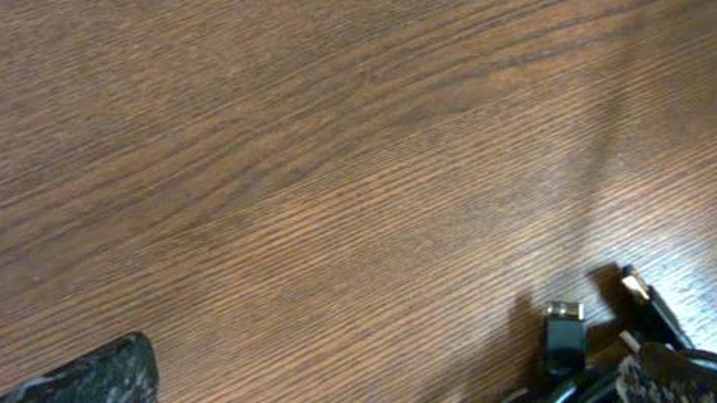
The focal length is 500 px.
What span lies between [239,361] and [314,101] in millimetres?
100

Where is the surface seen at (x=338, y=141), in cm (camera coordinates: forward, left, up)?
(19.5, 0.7, 2.4)

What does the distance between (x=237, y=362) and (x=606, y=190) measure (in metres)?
0.16

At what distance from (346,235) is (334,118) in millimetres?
46

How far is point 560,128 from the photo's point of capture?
0.674 feet

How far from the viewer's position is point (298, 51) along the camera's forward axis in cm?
19.9

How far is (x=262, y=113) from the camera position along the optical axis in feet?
0.64

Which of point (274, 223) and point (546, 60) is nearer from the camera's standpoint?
point (274, 223)

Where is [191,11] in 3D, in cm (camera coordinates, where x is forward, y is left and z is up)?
(19.8, 6.4, 7.4)

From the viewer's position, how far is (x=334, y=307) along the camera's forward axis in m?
0.18

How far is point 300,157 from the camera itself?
193 mm

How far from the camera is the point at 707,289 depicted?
20.1 cm

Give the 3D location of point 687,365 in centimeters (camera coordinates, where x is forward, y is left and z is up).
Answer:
(7.8, -5.5, -2.7)

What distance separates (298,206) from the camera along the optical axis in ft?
0.62

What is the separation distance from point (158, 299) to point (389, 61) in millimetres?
125

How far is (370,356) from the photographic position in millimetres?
184

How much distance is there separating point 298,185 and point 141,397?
10.7 centimetres

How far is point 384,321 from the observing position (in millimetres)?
186

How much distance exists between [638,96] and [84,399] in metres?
0.23

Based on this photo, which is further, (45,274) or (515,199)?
(515,199)
